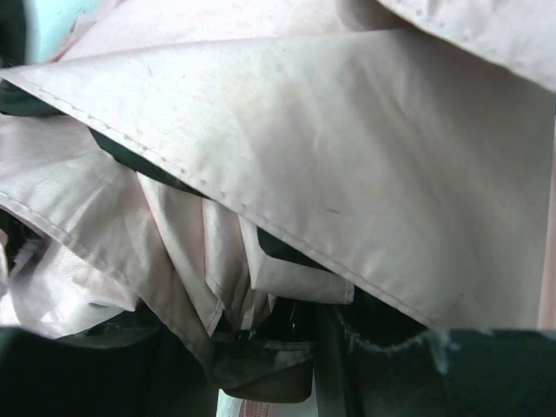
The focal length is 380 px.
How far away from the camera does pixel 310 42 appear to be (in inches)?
3.04

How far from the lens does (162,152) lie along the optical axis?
7.1 cm

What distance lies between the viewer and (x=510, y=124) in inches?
3.57

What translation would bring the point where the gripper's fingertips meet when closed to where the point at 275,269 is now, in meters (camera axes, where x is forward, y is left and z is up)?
(-0.070, -0.004, 0.006)

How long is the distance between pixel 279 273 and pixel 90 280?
44mm

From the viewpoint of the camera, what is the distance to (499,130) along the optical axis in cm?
9.0

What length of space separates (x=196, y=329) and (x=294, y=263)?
29 mm

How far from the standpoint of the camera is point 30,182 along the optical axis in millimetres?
77

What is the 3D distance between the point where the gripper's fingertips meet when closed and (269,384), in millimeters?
58

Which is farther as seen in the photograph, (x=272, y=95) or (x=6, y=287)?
(x=6, y=287)

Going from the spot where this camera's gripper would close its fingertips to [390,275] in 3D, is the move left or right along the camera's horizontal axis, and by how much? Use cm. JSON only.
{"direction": "right", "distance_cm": 2.7}

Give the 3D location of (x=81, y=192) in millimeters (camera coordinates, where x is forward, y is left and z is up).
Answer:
(78, 41, 3)

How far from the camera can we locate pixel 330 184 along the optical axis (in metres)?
0.075

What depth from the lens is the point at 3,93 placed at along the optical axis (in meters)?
0.088

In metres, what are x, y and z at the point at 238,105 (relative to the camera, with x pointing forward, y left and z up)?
(0.074, 0.008, 0.020)

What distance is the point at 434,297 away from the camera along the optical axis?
0.079 metres

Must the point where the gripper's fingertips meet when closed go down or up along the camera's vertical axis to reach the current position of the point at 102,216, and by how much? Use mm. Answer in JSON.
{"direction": "up", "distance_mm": 17}

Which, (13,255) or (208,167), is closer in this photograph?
(208,167)

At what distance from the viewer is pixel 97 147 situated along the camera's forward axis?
86mm

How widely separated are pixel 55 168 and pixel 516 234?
0.108 meters

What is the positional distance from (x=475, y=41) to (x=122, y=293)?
8.7cm

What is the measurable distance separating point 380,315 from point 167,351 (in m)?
0.045

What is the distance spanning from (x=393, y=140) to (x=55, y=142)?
76mm

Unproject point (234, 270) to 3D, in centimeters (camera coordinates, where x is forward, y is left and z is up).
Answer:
(8.6, 1.0, -1.4)
